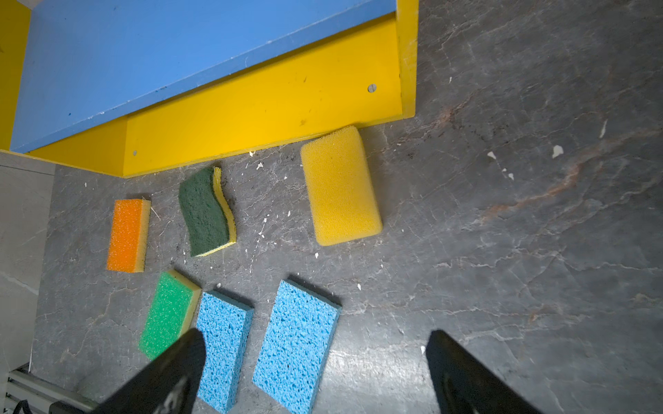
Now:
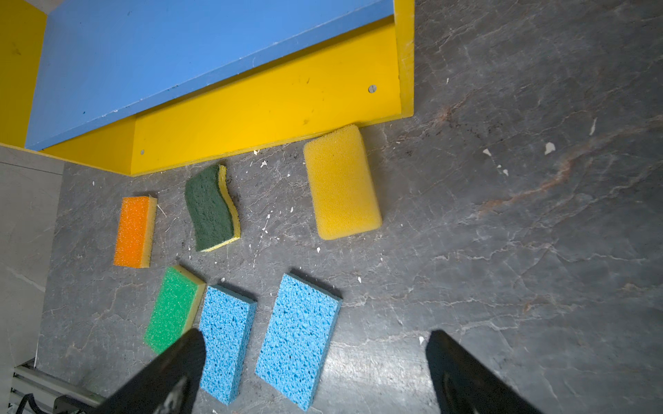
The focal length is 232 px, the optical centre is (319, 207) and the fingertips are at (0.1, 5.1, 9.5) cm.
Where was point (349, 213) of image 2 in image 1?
[348, 218]
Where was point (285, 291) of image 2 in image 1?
[283, 298]
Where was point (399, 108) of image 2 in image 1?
[399, 109]
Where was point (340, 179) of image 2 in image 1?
[339, 183]
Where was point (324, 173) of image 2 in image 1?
[322, 176]
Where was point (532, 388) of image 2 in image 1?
[538, 401]
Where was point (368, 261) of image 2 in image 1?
[368, 268]
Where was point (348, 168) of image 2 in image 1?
[347, 171]
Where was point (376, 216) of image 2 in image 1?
[376, 221]
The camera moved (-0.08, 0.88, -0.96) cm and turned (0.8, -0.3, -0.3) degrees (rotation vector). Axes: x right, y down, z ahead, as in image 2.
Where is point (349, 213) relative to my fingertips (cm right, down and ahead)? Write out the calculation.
Match in image 1: (348, 218)
Lens distortion: small
Without the rotation = (348, 218) rotated by (-0.8, 0.3, 0.3) degrees = (349, 221)
Parallax in y = 221 - 213 = 8 px, too small to triangulate
Depth ≈ 25.1 cm
Right of the camera = (x - centre x) × depth / focal length = (349 - 319) × 25.1 / 232 = 3.2 cm
Down from the camera = (y - centre y) × depth / focal length = (213 - 207) × 25.1 / 232 = 0.6 cm
From the fingertips = (right, down, depth) - fingertips = (3.2, 0.6, 25.1) - (0.1, 5.1, 9.5) = (3.1, -4.5, 15.6) cm
Between the fingers? no
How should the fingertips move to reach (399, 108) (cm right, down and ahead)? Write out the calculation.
Match in image 1: (399, 109)
Lens distortion: small
Without the rotation = (399, 109) rotated by (-0.8, 0.3, 0.3) degrees = (400, 113)
Parallax in y = 113 - 108 = 5 px, too small to triangulate
Depth ≈ 26.0 cm
Right of the camera ≈ 8.9 cm
Down from the camera ≈ -10.3 cm
From the fingertips = (right, down, depth) - fingertips = (8.9, -10.3, 26.0) - (0.1, 5.1, 9.5) = (8.8, -15.4, 16.5) cm
Between the fingers? no
